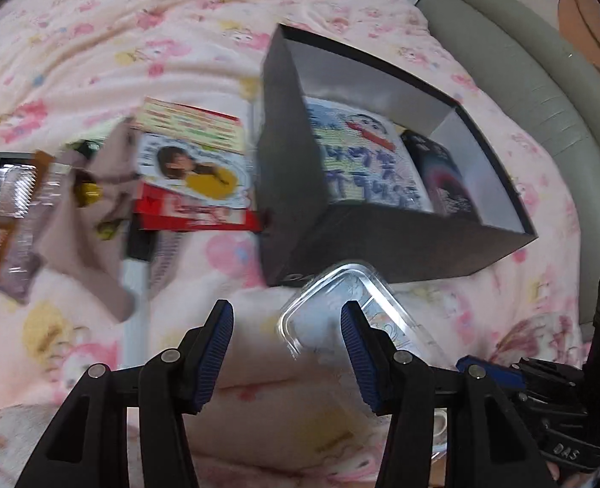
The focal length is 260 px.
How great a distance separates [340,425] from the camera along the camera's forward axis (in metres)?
0.138

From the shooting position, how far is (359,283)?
0.479ft

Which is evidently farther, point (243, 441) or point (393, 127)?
point (393, 127)

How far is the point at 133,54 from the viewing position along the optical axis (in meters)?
0.196

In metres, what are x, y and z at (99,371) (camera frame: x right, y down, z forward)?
(-0.065, 0.042, 0.059)

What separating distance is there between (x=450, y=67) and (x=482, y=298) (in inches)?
23.62

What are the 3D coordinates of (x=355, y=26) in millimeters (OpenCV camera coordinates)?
(146, -535, 472)

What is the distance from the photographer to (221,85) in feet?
0.733

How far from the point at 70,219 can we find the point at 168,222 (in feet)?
0.215

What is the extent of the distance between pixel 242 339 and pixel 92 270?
98mm

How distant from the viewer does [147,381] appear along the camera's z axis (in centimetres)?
6.0

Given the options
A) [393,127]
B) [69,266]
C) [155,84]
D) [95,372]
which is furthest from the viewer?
[393,127]

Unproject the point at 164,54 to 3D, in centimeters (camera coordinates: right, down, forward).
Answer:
(-15.1, -21.9, 21.2)

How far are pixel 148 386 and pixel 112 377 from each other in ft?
0.062

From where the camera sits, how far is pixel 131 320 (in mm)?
118

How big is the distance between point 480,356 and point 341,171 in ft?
0.793

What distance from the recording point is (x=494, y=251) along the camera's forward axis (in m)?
0.192

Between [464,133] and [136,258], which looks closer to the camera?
[136,258]

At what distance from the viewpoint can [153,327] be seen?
12.2cm

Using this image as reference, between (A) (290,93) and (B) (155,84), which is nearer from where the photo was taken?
(A) (290,93)

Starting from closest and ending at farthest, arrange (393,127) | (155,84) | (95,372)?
(95,372), (155,84), (393,127)

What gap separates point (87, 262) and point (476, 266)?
320 millimetres

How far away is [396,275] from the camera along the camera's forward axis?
0.611 feet
